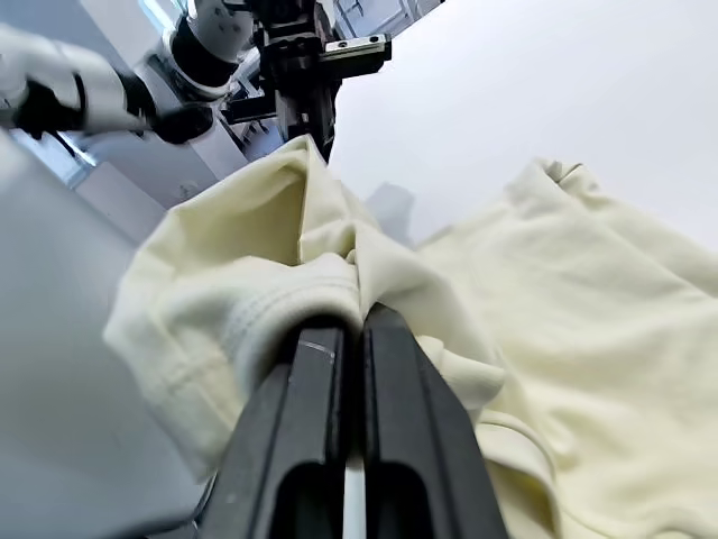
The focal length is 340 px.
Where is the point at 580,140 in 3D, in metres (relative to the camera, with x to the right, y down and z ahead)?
(0.169, -0.112, 0.259)

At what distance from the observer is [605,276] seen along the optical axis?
18.6cm

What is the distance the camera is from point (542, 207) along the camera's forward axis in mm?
240

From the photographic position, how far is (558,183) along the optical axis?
248 millimetres

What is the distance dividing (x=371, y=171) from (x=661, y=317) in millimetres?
332

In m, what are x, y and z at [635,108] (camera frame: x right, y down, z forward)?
(0.203, -0.132, 0.247)

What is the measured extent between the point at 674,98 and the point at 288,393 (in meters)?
0.326

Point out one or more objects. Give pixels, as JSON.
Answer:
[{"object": "T-shirt", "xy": [282, 271]}]

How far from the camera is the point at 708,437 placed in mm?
129

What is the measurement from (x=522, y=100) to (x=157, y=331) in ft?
1.249

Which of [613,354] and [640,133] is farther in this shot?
[640,133]

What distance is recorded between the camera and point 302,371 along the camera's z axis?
0.064m

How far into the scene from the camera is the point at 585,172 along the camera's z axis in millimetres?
236

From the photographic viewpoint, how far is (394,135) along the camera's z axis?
1.465 feet

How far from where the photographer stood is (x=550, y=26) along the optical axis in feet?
1.286

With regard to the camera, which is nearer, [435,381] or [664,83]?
[435,381]

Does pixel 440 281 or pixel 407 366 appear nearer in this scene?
pixel 407 366

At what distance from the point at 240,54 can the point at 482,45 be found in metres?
0.330
